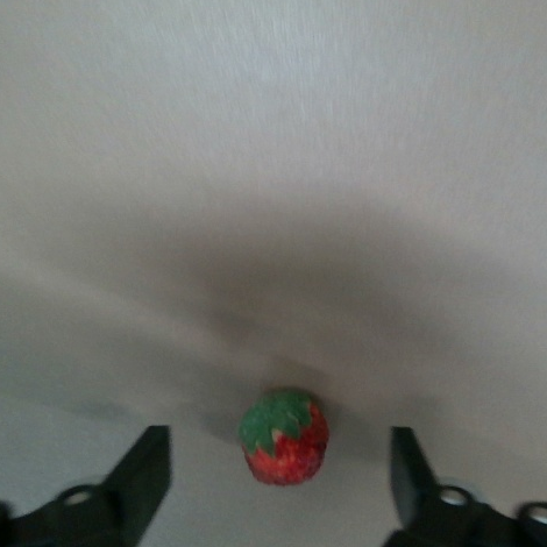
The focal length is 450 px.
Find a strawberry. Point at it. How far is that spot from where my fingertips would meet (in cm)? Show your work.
Where the fingertips would meet: at (280, 443), depth ≈ 16.4 cm
Strawberry: at (283, 431), depth ≈ 15.0 cm
Ahead = object depth - fingertip depth = 15.0 - 16.4 = -1.4 cm
Right of the fingertips ≈ 0.2 cm
Down from the fingertips ≈ -1.0 cm
Straight-line distance = √(ahead² + right² + down²) = √((-1.4)² + 0.2² + (-1.0)²) = 1.7 cm
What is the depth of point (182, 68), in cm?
13.9
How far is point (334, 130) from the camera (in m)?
0.146
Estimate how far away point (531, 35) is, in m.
0.139
